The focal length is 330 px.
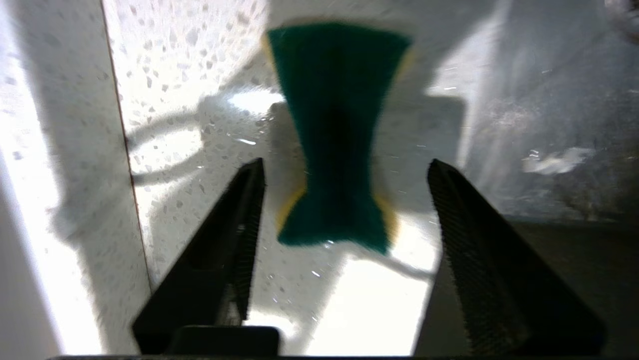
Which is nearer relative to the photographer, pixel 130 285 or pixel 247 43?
pixel 247 43

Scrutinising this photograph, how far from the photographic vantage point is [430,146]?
0.497 ft

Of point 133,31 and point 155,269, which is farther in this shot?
point 155,269

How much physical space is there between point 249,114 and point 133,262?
0.325 feet

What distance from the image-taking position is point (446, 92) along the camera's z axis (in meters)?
0.145

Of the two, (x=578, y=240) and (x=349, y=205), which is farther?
(x=578, y=240)

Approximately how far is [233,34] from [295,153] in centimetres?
5.6

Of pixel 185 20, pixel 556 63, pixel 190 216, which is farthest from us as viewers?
pixel 556 63

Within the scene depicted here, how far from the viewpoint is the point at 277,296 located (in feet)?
0.596

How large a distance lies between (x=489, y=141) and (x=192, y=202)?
0.330 m

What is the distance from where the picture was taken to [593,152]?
37.2 cm

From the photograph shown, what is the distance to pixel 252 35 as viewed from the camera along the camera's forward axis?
131mm

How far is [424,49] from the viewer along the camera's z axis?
0.136 m

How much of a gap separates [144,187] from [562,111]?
411 millimetres

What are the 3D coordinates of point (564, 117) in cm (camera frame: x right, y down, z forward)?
(26.9, -7.3, 35.6)

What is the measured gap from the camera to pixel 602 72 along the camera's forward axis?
0.339 metres

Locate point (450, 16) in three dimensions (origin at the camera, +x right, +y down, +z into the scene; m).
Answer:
(0.054, -0.069, 0.134)

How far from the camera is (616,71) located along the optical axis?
339 mm

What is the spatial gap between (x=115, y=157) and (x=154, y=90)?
0.122ft

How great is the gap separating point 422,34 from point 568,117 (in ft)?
1.055

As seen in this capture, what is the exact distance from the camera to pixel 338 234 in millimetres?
150

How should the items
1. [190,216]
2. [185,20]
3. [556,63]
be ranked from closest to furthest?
[185,20]
[190,216]
[556,63]

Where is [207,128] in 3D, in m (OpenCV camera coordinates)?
(-0.051, -0.025, 0.145)
